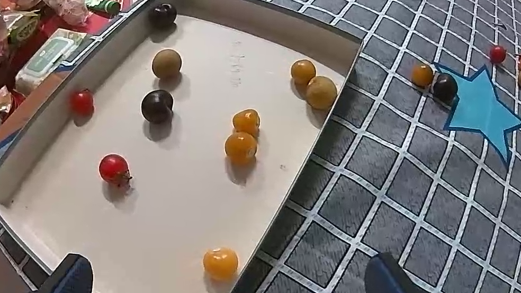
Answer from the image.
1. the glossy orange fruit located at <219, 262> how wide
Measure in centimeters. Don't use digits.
two centimetres
